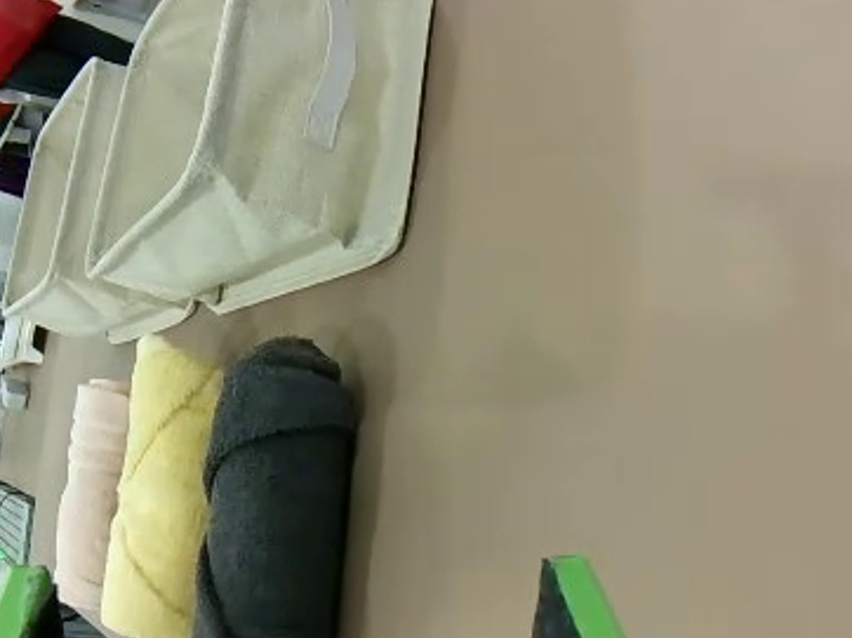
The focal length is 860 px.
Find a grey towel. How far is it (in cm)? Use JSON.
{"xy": [278, 521], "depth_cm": 44.8}
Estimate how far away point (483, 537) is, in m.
0.387
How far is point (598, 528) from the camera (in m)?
0.328
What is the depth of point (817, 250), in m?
0.262
